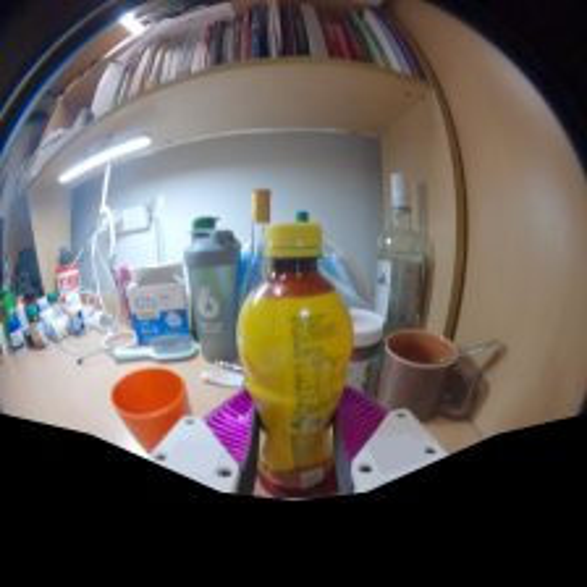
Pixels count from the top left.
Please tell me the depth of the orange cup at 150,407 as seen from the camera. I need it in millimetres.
about 184mm
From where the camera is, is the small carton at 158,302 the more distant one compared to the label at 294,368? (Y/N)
Y
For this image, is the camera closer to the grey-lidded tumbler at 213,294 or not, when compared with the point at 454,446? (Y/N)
N
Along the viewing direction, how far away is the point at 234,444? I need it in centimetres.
about 7.7cm
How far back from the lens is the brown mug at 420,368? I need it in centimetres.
about 19.5cm
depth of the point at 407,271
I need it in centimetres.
about 30.5cm
